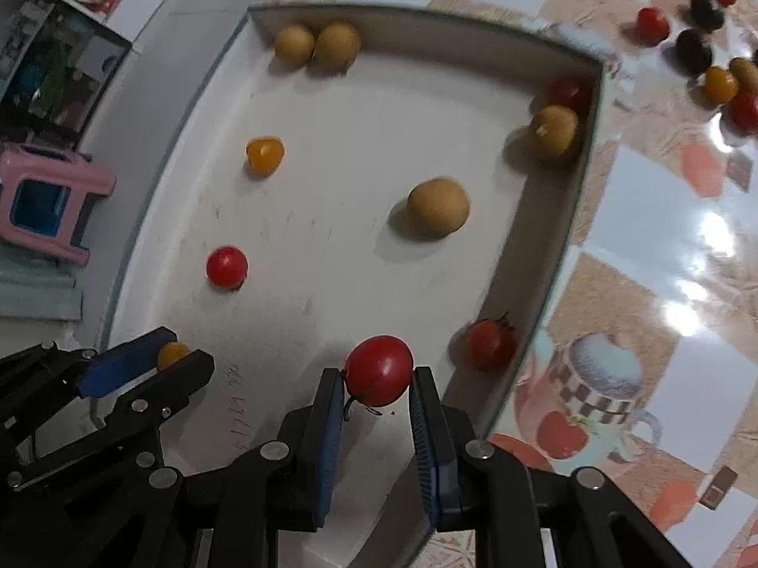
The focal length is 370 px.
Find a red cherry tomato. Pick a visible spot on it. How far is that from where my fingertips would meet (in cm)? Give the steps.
Where the fingertips would meet: at (377, 389), depth: about 12.9 cm
Red cherry tomato: at (227, 265), depth: about 17.4 cm
Forward = object depth - fingertip depth = 17.4 - 12.9 = 4.5 cm
Right of the fingertips: about -7.4 cm
Down from the fingertips: about -4.7 cm
Total distance = sqrt(forward^2 + right^2 + down^2) = sqrt(4.5^2 + (-7.4)^2 + (-4.7)^2) = 9.9 cm
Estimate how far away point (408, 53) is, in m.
0.180
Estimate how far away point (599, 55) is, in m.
0.151
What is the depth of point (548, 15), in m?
0.161
